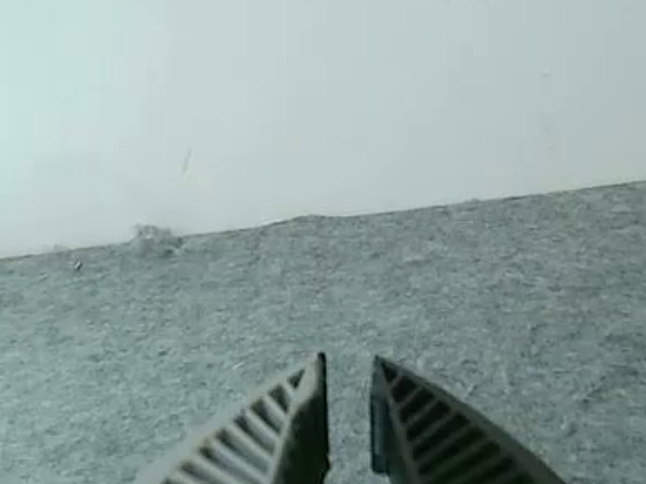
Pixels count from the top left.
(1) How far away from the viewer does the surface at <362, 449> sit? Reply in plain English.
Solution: Looks like 12.1 inches.
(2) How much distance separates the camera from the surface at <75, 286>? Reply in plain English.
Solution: Around 19.2 inches.
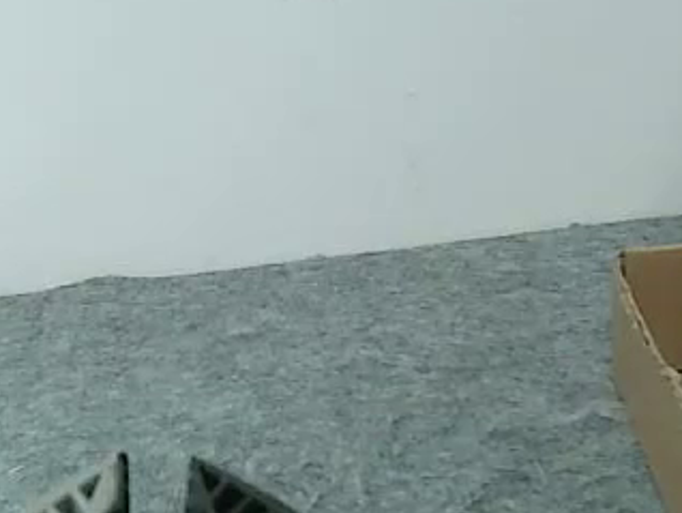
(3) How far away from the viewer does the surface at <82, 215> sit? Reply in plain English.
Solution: Looks like 18.7 inches.
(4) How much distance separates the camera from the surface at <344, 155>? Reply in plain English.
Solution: Around 18.6 inches.
